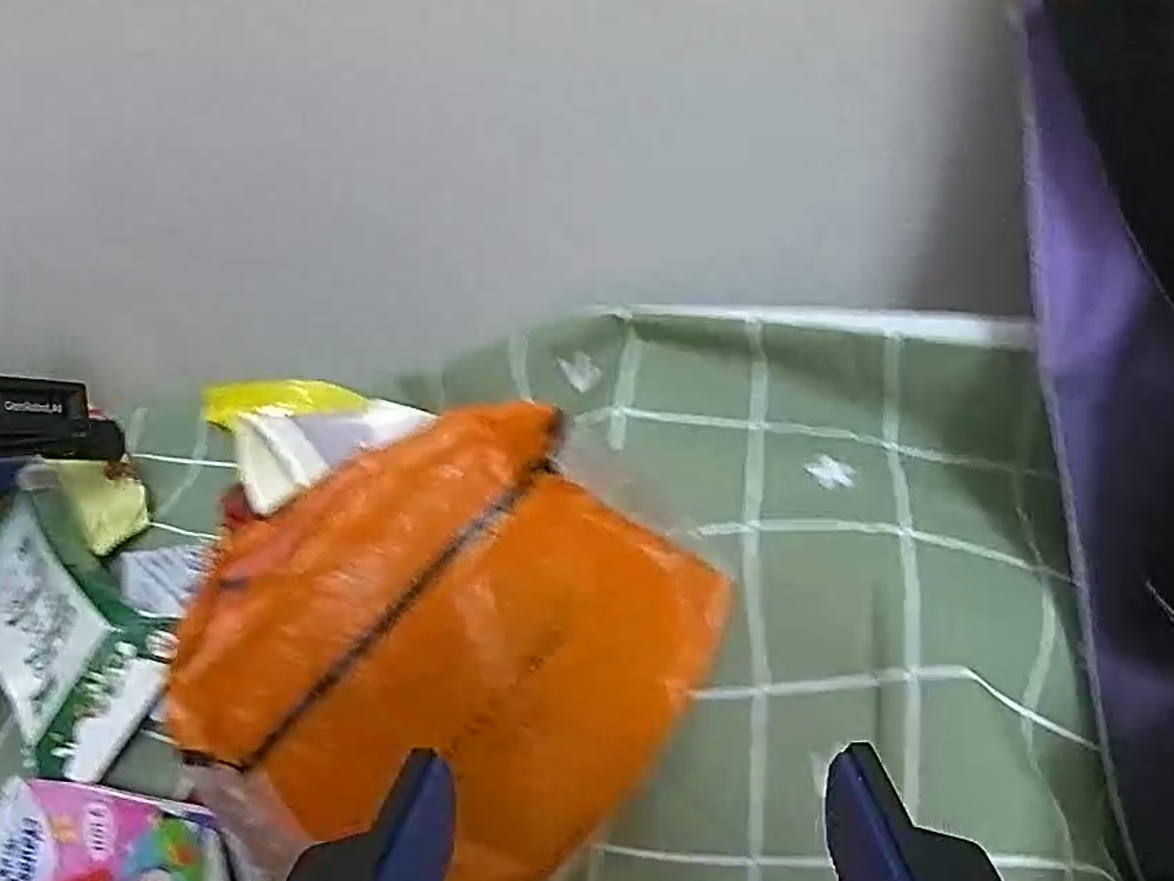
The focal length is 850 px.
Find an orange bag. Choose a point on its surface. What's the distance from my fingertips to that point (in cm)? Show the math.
Where the fingertips would meet: at (645, 792), depth ≈ 12.9 cm
Orange bag: at (444, 595), depth ≈ 20.9 cm
Forward = object depth - fingertip depth = 20.9 - 12.9 = 8.0 cm
Right of the fingertips ≈ -4.9 cm
Down from the fingertips ≈ -2.7 cm
Straight-line distance = √(forward² + right² + down²) = √(8.0² + (-4.9)² + (-2.7)²) = 9.8 cm
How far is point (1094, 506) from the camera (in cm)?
22.1
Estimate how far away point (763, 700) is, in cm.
24.1
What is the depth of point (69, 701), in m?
0.249
